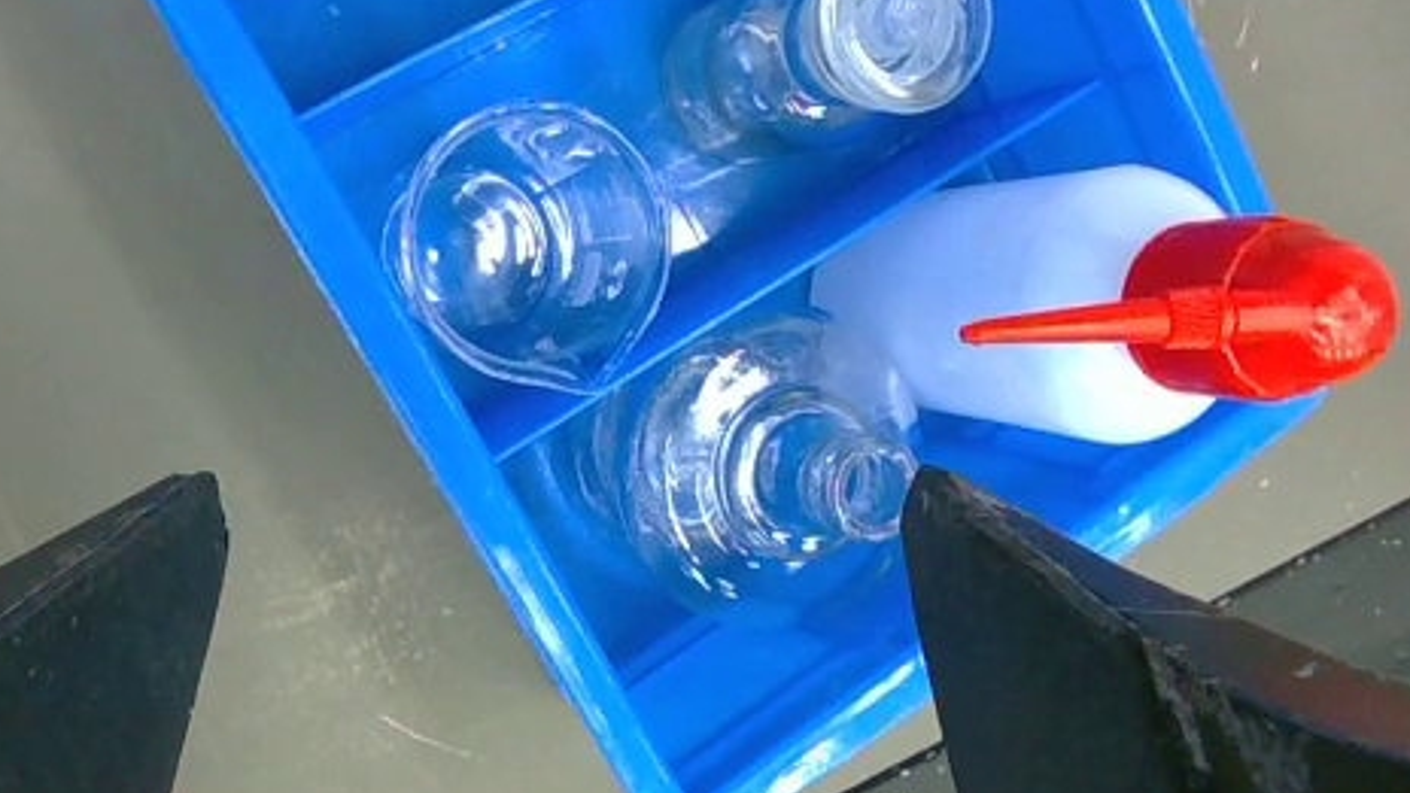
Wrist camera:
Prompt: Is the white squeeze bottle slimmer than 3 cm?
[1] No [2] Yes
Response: 1

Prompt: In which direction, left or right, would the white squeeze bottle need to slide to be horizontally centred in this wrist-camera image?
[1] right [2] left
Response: 2

